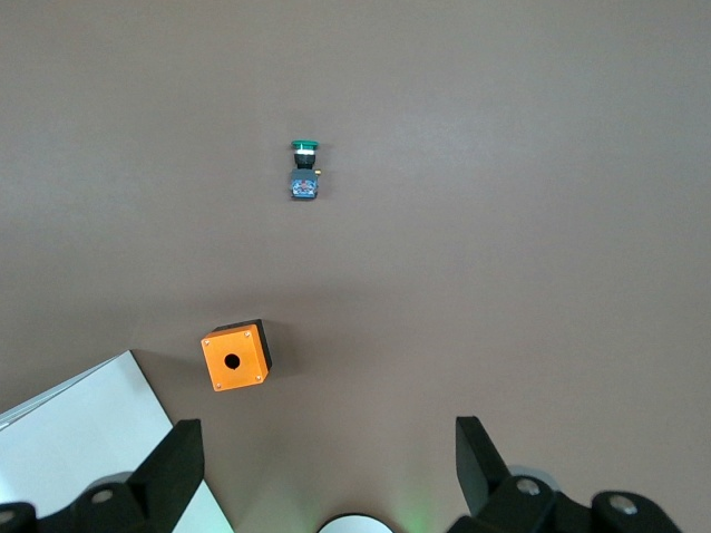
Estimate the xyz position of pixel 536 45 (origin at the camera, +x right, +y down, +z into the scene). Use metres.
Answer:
(0.248, -0.302, 0.584)

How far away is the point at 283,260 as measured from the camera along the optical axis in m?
0.637

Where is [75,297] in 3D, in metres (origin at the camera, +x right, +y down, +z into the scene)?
(-0.426, 0.047, 0.652)

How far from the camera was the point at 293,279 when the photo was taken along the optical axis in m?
0.641

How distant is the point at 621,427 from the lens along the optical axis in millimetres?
664

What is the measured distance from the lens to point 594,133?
0.599 m

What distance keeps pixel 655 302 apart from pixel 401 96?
1.580 ft

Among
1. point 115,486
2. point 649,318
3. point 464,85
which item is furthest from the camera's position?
point 649,318

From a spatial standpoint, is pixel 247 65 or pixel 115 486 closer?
pixel 115 486

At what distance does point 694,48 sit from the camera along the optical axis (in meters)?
0.579

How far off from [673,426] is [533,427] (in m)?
0.218

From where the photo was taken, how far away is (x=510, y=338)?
2.122 feet

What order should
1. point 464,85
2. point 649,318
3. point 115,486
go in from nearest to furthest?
point 115,486 → point 464,85 → point 649,318

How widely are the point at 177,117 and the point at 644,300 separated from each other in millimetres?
731

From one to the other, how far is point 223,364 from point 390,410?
26.4 centimetres

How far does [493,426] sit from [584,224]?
1.100 ft

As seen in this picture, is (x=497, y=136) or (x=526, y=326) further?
(x=526, y=326)

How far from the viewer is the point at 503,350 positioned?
25.58 inches

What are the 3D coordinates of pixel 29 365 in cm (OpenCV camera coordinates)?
(-50.8, 15.4, 66.8)

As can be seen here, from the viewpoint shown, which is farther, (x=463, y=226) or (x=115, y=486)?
(x=463, y=226)

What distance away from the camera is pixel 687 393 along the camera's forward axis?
0.653 m

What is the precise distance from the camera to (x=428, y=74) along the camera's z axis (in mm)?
593

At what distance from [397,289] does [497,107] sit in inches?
11.51
